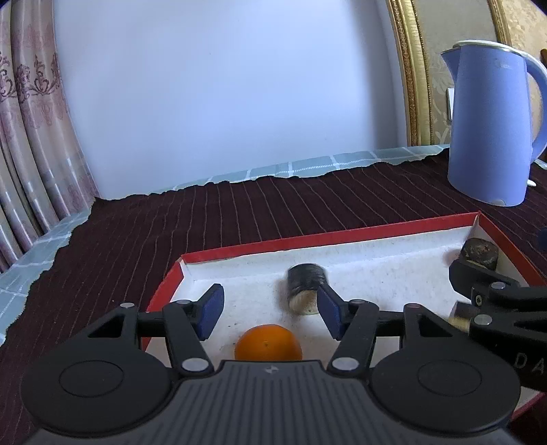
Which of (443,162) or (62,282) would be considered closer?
(62,282)

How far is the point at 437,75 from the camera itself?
1.556ft

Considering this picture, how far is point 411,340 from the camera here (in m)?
0.066

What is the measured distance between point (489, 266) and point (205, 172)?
2.766ft

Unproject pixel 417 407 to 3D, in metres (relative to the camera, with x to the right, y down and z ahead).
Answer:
(0.033, 0.040, 0.040)

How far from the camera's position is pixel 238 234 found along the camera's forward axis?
327 millimetres

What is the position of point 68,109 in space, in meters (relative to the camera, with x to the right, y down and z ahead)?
(-0.886, -0.516, 0.761)

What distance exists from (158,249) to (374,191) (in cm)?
32.3

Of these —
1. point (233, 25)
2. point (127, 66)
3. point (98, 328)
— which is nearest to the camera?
point (98, 328)

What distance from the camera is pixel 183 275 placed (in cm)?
23.9

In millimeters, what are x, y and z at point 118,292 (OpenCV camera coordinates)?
(-187, 78, 265)

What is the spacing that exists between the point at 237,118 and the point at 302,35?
0.329m

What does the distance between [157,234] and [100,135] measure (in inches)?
30.78

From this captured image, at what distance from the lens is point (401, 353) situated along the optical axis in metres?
0.060

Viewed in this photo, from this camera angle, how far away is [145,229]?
1.305ft

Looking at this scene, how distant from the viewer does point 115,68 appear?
0.670 m

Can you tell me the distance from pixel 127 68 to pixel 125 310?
95.1 cm

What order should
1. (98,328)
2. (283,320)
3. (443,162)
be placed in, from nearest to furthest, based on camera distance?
(98,328)
(283,320)
(443,162)

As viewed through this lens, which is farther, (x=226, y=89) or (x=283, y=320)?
(x=226, y=89)

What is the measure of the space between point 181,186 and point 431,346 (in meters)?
0.568

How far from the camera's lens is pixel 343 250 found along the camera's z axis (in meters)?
0.231

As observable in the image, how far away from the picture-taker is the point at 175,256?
313 mm
